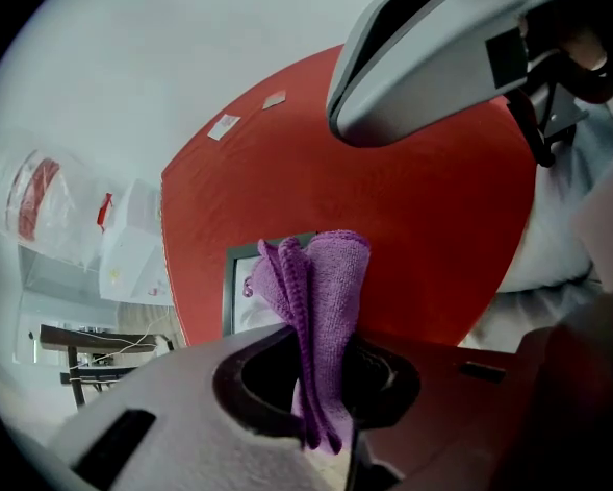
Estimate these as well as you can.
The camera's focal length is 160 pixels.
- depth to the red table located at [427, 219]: 4.9 inches
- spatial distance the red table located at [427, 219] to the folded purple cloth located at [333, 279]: 4.6 inches
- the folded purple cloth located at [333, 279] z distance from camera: 3.3 inches
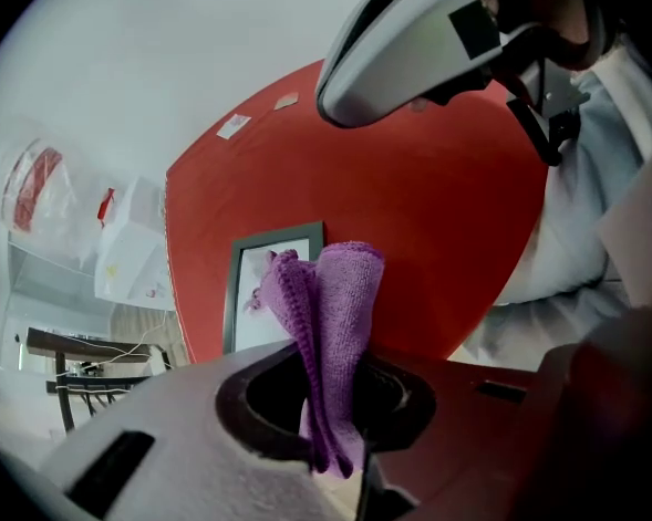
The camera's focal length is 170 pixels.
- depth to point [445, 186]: 5.9 inches
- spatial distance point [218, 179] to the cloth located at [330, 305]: 12.8 inches
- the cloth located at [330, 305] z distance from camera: 3.6 inches
